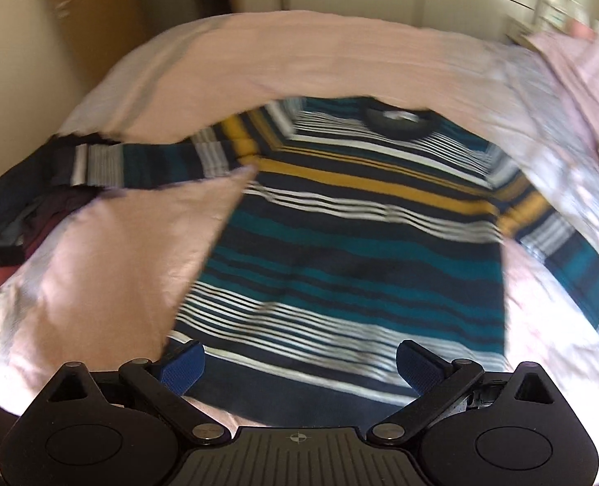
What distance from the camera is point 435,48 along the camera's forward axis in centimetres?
77.0

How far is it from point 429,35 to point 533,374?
112.8 cm

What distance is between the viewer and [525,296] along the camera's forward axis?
372 millimetres

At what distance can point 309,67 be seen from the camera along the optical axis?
717 millimetres

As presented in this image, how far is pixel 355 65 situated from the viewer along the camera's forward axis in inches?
28.29

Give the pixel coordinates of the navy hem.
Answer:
(298, 391)

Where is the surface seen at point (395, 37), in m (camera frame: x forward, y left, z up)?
(0.806, -0.313, 0.688)

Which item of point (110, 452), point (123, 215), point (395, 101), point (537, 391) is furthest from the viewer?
point (395, 101)

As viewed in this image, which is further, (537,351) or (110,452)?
(537,351)

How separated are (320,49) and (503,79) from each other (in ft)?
1.87

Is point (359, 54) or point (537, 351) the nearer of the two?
point (537, 351)

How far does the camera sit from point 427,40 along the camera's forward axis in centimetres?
79.1

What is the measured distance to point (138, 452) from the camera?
4.2 centimetres

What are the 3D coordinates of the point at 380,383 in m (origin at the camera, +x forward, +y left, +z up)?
(0.290, -0.086, -0.148)

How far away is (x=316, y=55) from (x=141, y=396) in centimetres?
90.3

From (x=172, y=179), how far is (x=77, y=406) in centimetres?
48.2

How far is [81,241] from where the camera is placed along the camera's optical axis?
0.42 m

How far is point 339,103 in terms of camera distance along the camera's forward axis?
0.59 m
